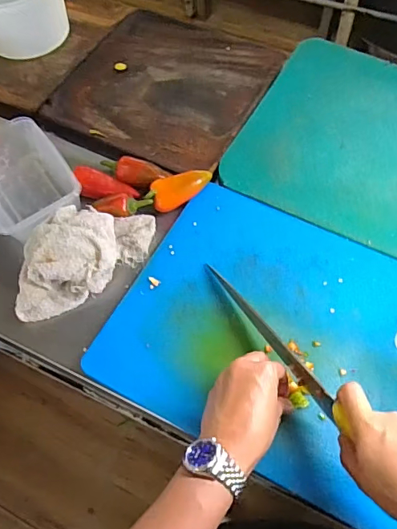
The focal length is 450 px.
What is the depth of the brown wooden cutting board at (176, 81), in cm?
73.7
